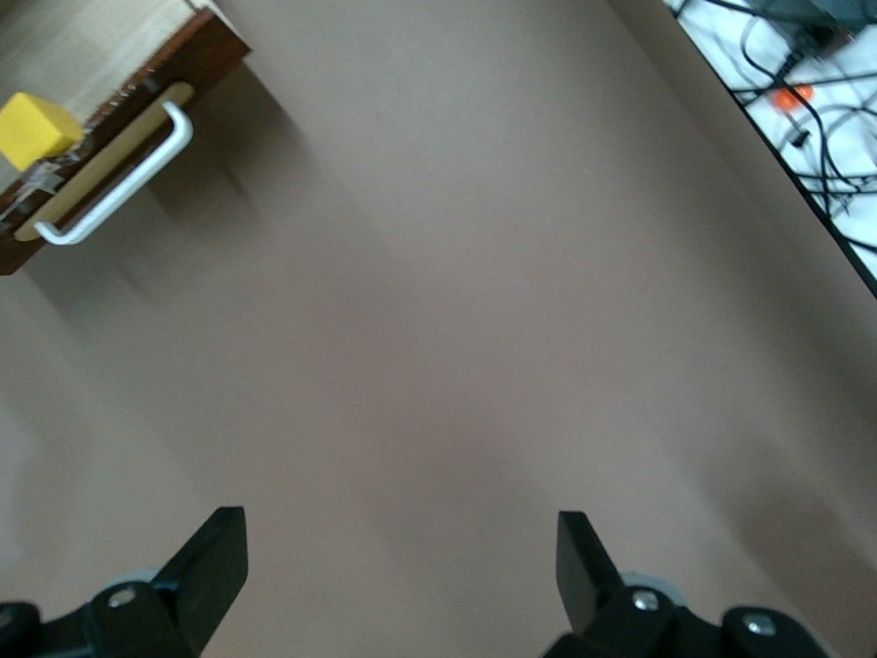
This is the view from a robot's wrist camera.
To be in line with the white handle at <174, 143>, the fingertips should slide 21.2cm left.
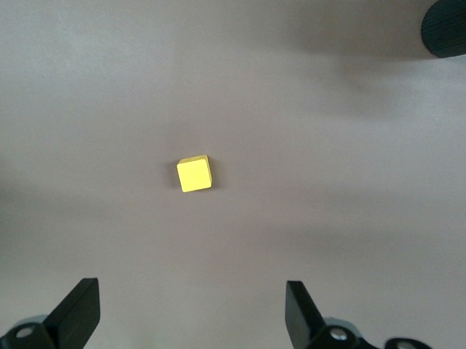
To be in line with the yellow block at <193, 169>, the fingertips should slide 2.4cm left.
